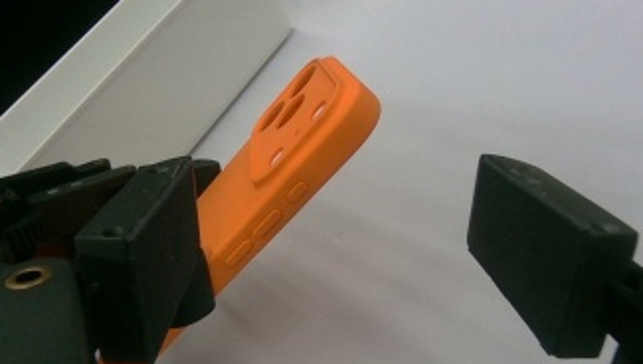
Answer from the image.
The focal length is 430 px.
How far away from the viewer does the point at <84, 279> sit? Answer in cm. Use a full sentence.
Answer:
The point at <84, 279> appears at a camera distance of 7.1 centimeters.
Distance, the point at <84, 279> to the point at <452, 32>? Answer in cm. Use a full sentence.
Answer:
The point at <84, 279> and the point at <452, 32> sit about 30.9 centimeters from each other.
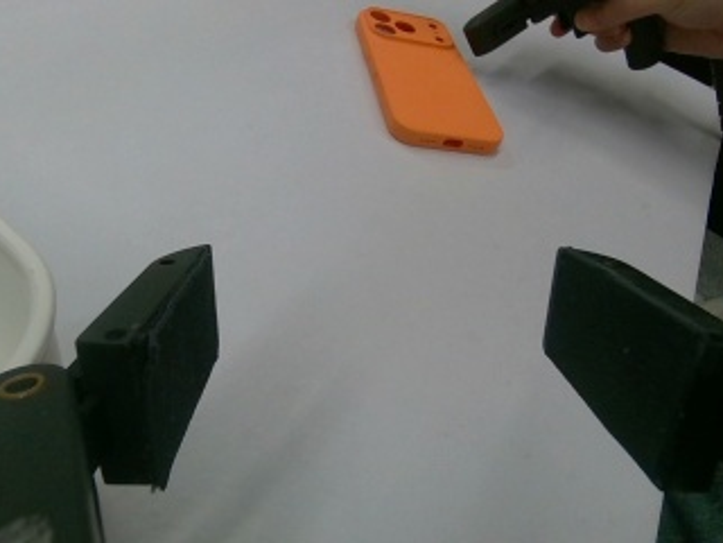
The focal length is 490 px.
How far away from the viewer does the point at <703, 41> sit? Answer in cm. Use a full sentence.
Answer:
The point at <703, 41> appears at a camera distance of 34.9 centimeters.
Distance, the point at <455, 333> to the point at <703, 41>? Answer in cm. Use a full sentence.
Answer:
The point at <455, 333> and the point at <703, 41> sit about 29.7 centimeters from each other.
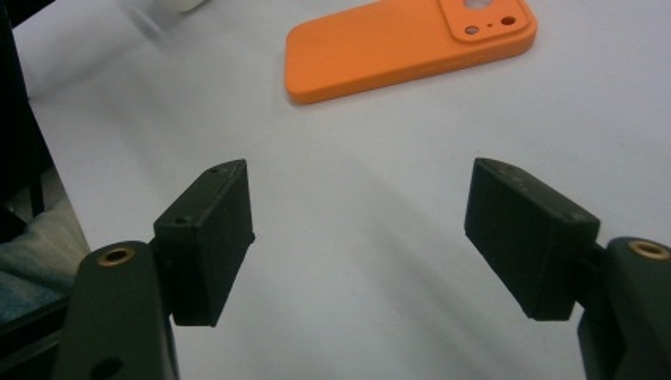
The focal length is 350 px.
How far away from the viewer does the point at <135, 49> sit? Answer in cm. Use a full sentence.
Answer:
The point at <135, 49> appears at a camera distance of 32.0 centimeters.
Distance, the point at <135, 49> to the point at <589, 37>? Answer in cm. Use a full sentence.
Answer:
The point at <135, 49> and the point at <589, 37> sit about 35.6 centimeters from each other.
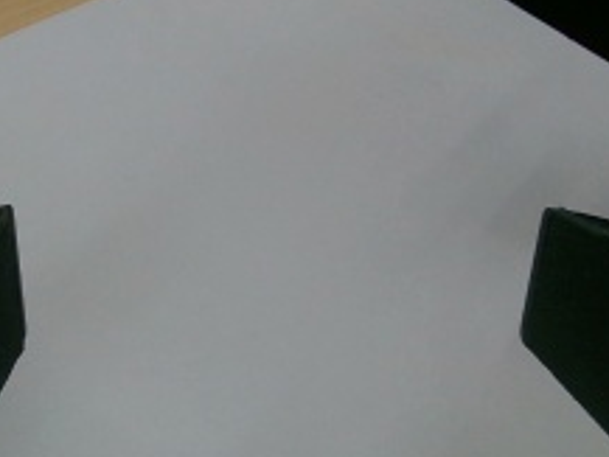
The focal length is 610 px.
How far away from the viewer does the point at <453, 29> sit? Answer in cm. Use a full sentence.
Answer:
The point at <453, 29> appears at a camera distance of 51.4 centimeters.
Distance, the point at <486, 416> to the point at <35, 189>? Answer in cm. Use a full sentence.
Answer:
The point at <486, 416> and the point at <35, 189> sit about 25.4 centimeters from each other.
